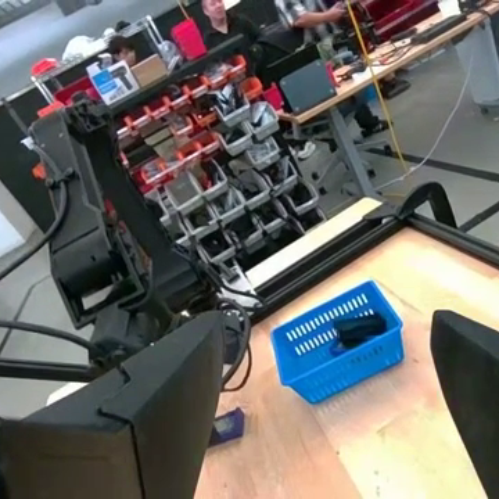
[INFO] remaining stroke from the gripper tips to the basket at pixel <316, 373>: 33.0 centimetres
